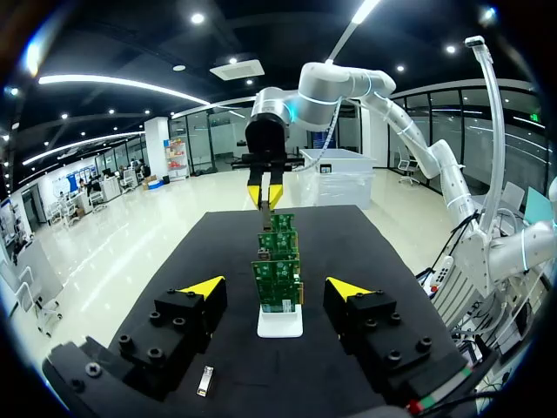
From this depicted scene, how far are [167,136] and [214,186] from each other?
309.8cm

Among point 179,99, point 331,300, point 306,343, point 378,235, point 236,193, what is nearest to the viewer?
point 331,300

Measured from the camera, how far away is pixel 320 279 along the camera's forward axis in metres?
0.397

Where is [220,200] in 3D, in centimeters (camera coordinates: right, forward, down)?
(-112.2, 331.4, -21.2)

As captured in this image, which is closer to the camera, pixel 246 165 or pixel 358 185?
pixel 246 165

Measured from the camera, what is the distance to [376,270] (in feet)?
1.306

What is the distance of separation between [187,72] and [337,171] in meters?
3.533

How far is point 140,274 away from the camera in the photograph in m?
1.447

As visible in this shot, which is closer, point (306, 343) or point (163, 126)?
point (306, 343)

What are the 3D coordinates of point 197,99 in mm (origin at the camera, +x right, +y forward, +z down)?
(-2349, 4073, -3166)

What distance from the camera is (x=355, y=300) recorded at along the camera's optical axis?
0.071 metres

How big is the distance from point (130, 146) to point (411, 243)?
819.3cm

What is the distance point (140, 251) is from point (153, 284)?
210.9cm

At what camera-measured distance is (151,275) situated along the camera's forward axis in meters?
1.457

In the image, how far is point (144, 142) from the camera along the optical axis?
4.864 metres

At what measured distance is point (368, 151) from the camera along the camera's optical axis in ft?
15.540

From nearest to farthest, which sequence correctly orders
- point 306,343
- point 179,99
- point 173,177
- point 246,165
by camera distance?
1. point 306,343
2. point 246,165
3. point 179,99
4. point 173,177

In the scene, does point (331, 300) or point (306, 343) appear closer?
point (331, 300)

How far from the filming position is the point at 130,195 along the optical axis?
14.497 feet

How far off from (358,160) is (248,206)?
1.815 metres

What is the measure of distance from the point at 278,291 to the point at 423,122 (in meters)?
5.269

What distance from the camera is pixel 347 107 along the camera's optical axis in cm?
461.0

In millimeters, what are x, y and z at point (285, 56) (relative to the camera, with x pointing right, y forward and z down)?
(89, 2583, -3002)
